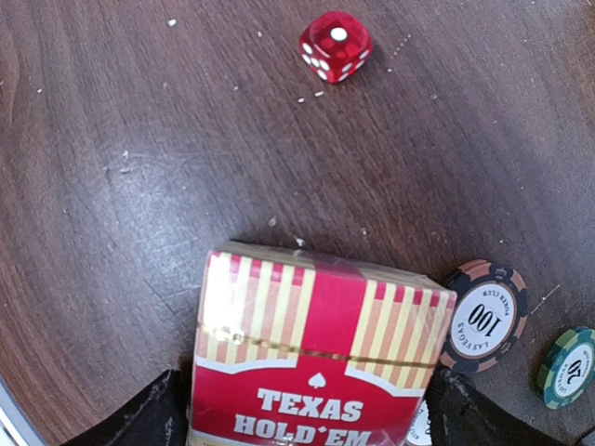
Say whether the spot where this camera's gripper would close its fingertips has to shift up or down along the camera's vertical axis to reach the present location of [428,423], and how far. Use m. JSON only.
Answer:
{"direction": "down", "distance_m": 0.021}

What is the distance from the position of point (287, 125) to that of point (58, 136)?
3.35 inches

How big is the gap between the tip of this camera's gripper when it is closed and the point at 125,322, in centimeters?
6.5

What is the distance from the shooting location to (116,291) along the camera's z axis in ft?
0.302

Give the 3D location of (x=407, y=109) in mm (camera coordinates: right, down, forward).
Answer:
(33, -35, 91)

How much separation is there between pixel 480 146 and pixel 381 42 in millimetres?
47

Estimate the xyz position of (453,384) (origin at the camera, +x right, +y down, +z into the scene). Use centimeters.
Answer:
(4.4, 4.8, 7.6)

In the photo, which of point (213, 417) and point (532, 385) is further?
point (532, 385)

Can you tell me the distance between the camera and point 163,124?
9.0 cm

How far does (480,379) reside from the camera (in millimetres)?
97

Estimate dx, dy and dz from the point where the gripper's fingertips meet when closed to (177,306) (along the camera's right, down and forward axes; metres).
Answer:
(-0.041, -0.027, 0.001)

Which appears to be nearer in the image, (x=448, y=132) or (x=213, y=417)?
(x=213, y=417)

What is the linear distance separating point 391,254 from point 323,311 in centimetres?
3.4

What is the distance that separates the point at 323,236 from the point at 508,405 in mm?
110

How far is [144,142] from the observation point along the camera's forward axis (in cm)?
9.0

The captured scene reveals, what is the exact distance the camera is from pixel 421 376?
2.85 inches

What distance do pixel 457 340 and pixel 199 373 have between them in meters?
0.079

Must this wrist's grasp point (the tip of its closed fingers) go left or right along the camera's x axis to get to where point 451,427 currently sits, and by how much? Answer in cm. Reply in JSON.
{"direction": "right", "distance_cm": 4.4}

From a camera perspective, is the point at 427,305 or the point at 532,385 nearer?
the point at 427,305

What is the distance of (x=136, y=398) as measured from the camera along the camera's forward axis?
0.069 meters

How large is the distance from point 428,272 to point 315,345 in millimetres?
45

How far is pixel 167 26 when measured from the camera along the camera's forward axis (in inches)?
3.44

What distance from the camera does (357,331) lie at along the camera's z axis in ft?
0.233

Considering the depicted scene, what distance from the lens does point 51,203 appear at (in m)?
0.090

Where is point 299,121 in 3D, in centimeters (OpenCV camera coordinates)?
(-0.1, -3.0, 9.0)
